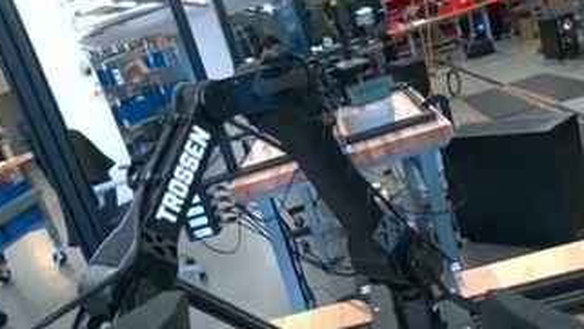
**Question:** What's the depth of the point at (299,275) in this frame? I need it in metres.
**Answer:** About 2.109 metres.

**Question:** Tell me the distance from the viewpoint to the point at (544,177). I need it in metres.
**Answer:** Maybe 2.434 metres.

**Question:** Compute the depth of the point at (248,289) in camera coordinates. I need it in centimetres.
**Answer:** Approximately 302.3 centimetres.

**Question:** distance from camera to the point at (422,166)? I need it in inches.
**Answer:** 80.1 inches.

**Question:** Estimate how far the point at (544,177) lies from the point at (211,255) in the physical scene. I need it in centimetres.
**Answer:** Close to 206.7 centimetres.

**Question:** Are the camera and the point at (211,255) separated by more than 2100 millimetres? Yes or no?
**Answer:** yes

